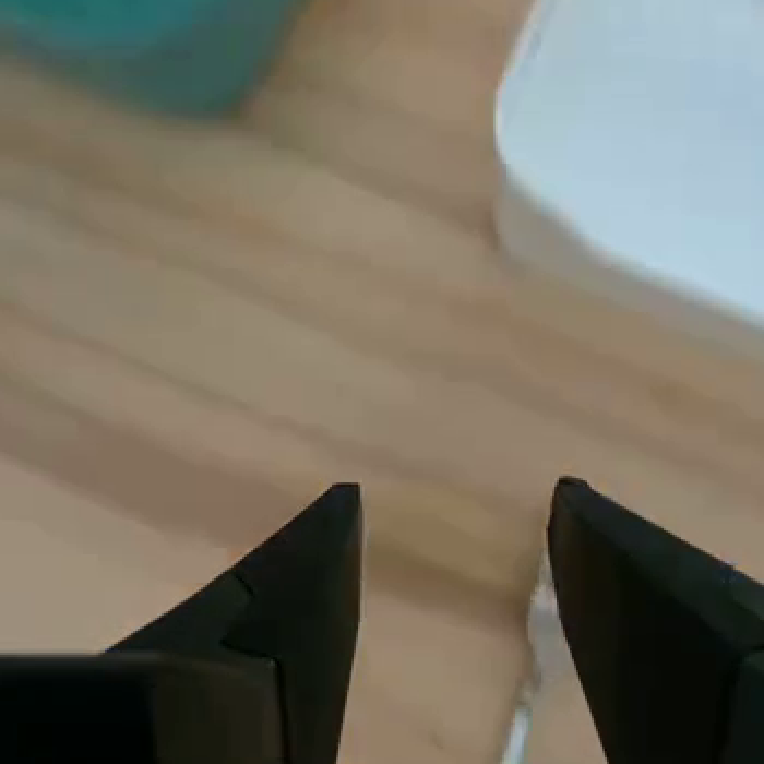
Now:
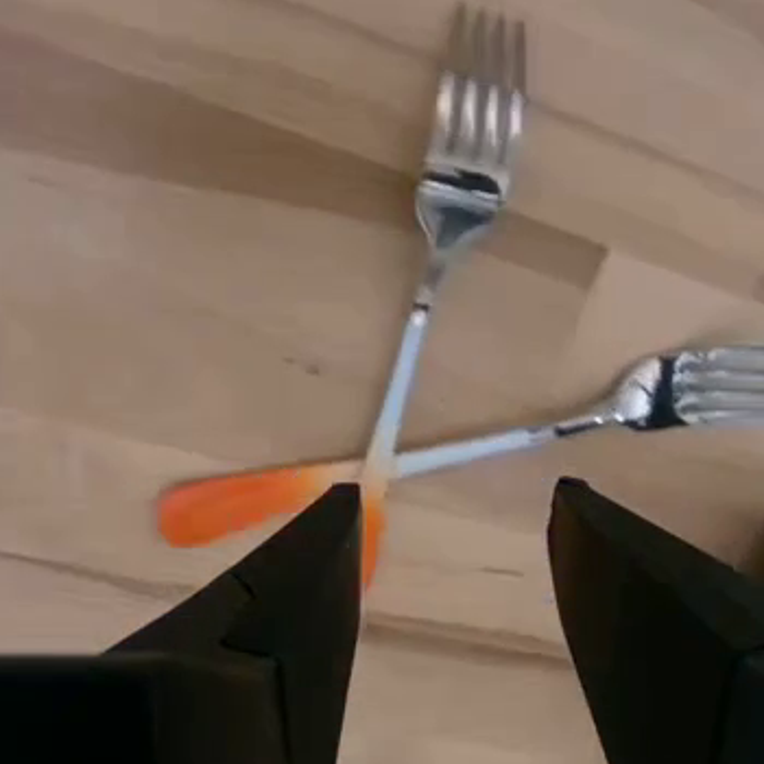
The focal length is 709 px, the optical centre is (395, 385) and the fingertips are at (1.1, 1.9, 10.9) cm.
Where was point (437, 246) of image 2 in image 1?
[538, 655]
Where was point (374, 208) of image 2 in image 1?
[497, 620]
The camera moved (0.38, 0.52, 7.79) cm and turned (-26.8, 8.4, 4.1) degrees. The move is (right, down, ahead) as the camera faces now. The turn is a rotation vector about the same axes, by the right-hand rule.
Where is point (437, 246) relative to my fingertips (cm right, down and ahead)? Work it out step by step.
Same point in image 1: (538, 655)
Lens distortion: too large to triangulate
Depth by eye ≈ 18.7 cm
Right of the camera = (x - centre x) · depth / focal length = (437 - 395) · 18.7 / 709 = 1.1 cm
Down from the camera = (y - centre y) · depth / focal length = (246 - 385) · 18.7 / 709 = -3.7 cm
Offset = (right, down, depth) - fingertips = (1.1, -3.7, 18.7) - (1.1, 1.9, 10.9) = (0.0, -5.6, 7.8) cm
Between the fingers? no
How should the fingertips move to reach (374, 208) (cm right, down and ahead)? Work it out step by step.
Same point in image 1: (497, 620)
Lens distortion: small
With the camera's turn undone = (497, 620) rotated by (26.8, -8.4, -4.1) degrees = (393, 275)
Parallax in y = 275 - 208 = 67 px
Pixels from centre = 275 - 385 = -110 px
Depth = (focal length · move down - pixels from centre · move ahead) / parallax = (709 · 0.52 - (-110) · 7.79) / 67 = (368.68 - (-856.9)) / 67 = 1225.58 / 67 = 18.3 cm
Right of the camera = (x - centre x) · depth / focal length = (374 - 395) · 18.3 / 709 = -0.5 cm
Down from the camera = (y - centre y) · depth / focal length = (208 - 385) · 18.3 / 709 = -4.6 cm
Offset = (right, down, depth) - fingertips = (-0.5, -4.6, 18.3) - (1.1, 1.9, 10.9) = (-1.6, -6.5, 7.4) cm
Between the fingers? no
